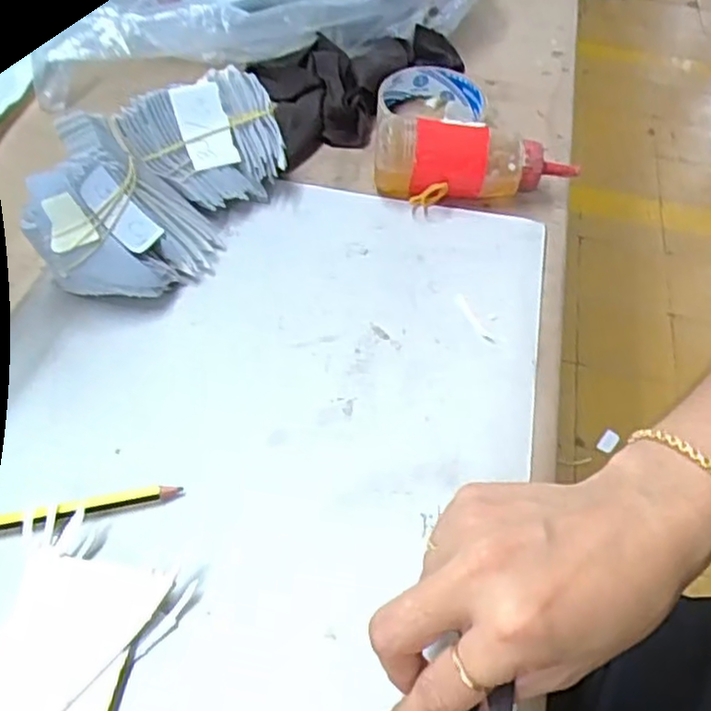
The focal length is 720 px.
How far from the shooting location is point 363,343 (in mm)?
416

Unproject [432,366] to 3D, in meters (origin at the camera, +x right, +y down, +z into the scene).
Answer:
(0.044, 0.006, 0.411)

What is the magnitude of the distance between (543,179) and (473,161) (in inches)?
2.56

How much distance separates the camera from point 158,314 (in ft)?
1.389

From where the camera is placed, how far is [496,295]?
450mm

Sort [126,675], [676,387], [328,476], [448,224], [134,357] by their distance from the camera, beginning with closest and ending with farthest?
1. [126,675]
2. [328,476]
3. [134,357]
4. [448,224]
5. [676,387]

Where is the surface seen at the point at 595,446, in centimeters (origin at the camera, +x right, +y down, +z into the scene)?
(43.9, 16.6, 131.2)

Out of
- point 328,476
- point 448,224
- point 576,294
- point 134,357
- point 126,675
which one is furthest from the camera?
point 576,294

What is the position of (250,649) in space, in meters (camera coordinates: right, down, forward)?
(-0.045, 0.126, 0.306)

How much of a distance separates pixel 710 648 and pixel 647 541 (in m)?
0.134

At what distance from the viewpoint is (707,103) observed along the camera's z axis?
207.9 centimetres

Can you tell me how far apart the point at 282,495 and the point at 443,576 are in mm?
116

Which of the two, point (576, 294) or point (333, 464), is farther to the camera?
point (576, 294)

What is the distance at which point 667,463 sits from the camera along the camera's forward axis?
0.934 feet

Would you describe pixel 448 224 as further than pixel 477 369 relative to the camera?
Yes

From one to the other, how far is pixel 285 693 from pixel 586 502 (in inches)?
5.74

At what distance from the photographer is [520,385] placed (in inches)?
15.93

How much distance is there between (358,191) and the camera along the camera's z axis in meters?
0.508

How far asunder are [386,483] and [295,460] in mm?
48

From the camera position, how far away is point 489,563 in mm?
252

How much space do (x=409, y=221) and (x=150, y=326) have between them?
0.186 meters

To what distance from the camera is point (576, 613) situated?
245 millimetres

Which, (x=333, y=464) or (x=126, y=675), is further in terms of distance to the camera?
(x=333, y=464)
